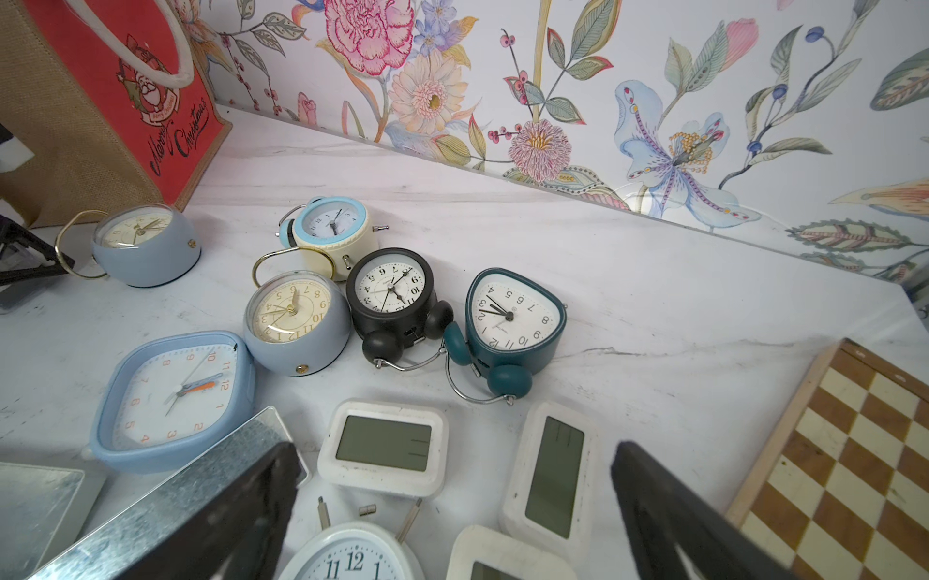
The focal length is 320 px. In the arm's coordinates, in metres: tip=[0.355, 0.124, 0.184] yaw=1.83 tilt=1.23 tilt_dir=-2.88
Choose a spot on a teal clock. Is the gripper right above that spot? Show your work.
Teal clock: at (514, 315)
Spot straight below the gripper: (451, 546)
Gap right in the image ≈ 0.050 m
Gap up in the image ≈ 0.141 m
Image right, in the arm's axes = (cos(yaw), sin(yaw)) = (cos(1.83), sin(1.83)) = (-0.256, 0.967)
Image up, in the arm's axes = (-sin(yaw), cos(yaw)) = (-0.967, -0.256)
Move = gap right × image right + gap up × image up = 0.050 × (-0.256, 0.967) + 0.141 × (-0.967, -0.256) = (-0.149, 0.012) m
New position = tip + move = (0.355, 0.124) + (-0.149, 0.012) = (0.206, 0.136) m
Length of the move = √((-0.149)² + 0.012²) = 0.149 m
Lined up (within 0.02 m)? 0.149 ≥ 0.02, so no
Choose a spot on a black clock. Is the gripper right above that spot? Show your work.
Black clock: at (398, 312)
Spot straight below the gripper: (451, 546)
Gap right in the image ≈ -0.049 m
Gap up in the image ≈ 0.146 m
Image right, in the arm's axes = (cos(yaw), sin(yaw)) = (cos(1.83), sin(1.83)) = (-0.256, 0.967)
Image up, in the arm's axes = (-sin(yaw), cos(yaw)) = (-0.967, -0.256)
Move = gap right × image right + gap up × image up = -0.049 × (-0.256, 0.967) + 0.146 × (-0.967, -0.256) = (-0.129, -0.085) m
New position = tip + move = (0.355, 0.124) + (-0.129, -0.085) = (0.226, 0.039) m
Length of the move = √((-0.129)² + (-0.085)²) = 0.154 m
Lined up (within 0.02 m)? 0.154 ≥ 0.02, so no
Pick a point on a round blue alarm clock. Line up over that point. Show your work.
Round blue alarm clock: at (179, 397)
Spot straight below the gripper: (451, 546)
Gap right in the image ≈ -0.206 m
Gap up in the image ≈ 0.076 m
Image right, in the arm's axes = (cos(yaw), sin(yaw)) = (cos(1.83), sin(1.83)) = (-0.256, 0.967)
Image up, in the arm's axes = (-sin(yaw), cos(yaw)) = (-0.967, -0.256)
Move = gap right × image right + gap up × image up = -0.206 × (-0.256, 0.967) + 0.076 × (-0.967, -0.256) = (-0.021, -0.219) m
New position = tip + move = (0.355, 0.124) + (-0.021, -0.219) = (0.334, -0.095) m
Length of the move = √((-0.021)² + (-0.219)²) = 0.220 m
Already lined up (within 0.02 m)? 0.220 ≥ 0.02, so no
